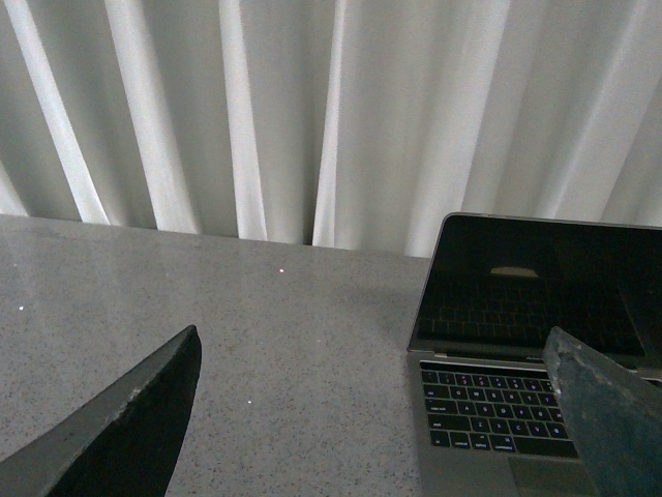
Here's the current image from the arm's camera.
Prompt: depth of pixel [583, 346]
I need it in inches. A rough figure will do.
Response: 3 in.

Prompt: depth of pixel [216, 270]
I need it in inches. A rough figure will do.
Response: 24 in.

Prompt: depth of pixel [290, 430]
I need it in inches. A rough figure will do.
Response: 15 in.

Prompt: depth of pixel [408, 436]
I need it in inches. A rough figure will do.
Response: 15 in.

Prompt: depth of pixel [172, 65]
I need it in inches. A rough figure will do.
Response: 22 in.

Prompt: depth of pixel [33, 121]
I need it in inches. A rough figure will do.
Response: 25 in.

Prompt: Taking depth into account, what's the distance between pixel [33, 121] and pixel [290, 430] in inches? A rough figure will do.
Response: 25 in.

